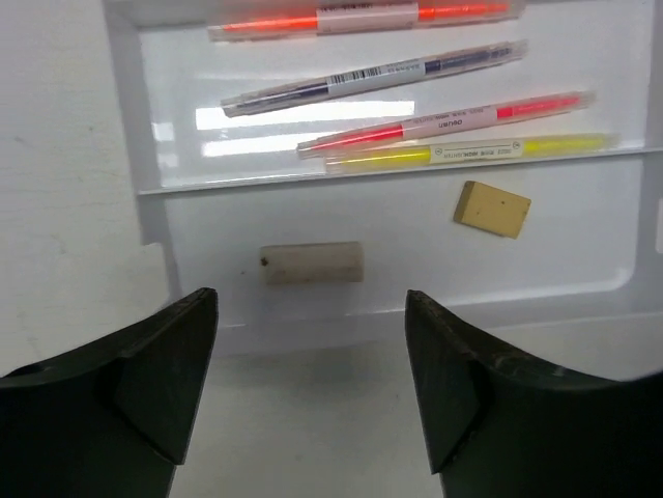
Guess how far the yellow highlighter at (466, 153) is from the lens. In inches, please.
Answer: 8 inches.
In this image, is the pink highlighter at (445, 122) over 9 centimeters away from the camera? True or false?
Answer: true
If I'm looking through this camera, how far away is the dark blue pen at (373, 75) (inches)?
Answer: I'd say 8 inches.
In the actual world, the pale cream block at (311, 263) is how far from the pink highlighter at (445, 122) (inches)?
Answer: About 4 inches, straight-line.
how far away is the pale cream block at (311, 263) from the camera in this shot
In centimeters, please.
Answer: It's roughly 22 centimeters from the lens.
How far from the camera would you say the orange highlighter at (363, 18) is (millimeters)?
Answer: The camera is 195 millimeters from the orange highlighter at (363, 18).
